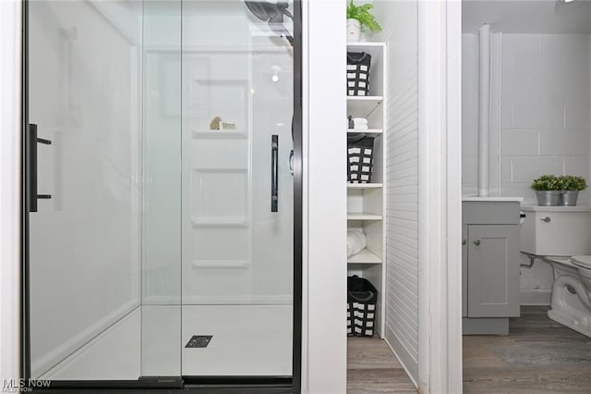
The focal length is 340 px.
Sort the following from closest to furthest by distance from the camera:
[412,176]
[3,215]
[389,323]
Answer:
1. [3,215]
2. [412,176]
3. [389,323]

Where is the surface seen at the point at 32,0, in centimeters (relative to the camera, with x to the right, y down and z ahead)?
(-110, -82, 142)

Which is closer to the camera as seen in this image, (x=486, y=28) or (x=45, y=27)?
(x=45, y=27)

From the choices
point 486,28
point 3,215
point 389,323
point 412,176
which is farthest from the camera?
point 486,28

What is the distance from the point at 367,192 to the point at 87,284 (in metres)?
1.75

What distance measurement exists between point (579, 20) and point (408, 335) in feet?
8.64

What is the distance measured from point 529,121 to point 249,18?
2324 millimetres

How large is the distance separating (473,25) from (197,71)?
219 cm

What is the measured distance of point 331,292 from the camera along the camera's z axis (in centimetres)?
136

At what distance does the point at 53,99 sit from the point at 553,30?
336cm

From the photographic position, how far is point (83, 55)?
1.63 m

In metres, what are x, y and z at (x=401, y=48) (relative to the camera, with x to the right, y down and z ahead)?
(0.57, -0.80, 1.84)

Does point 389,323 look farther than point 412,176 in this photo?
Yes

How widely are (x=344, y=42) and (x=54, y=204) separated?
1.47 meters

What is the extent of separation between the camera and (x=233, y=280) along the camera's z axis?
1.58 meters

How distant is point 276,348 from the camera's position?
1.49 m

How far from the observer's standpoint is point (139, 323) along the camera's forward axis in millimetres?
1458

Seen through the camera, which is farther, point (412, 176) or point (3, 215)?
point (412, 176)

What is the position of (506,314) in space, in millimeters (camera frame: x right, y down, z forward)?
(1268, 707, 2047)

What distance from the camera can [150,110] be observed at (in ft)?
4.74

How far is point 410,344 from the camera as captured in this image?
5.33 feet

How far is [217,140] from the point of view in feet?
5.21

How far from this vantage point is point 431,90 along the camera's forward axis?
1.47 m
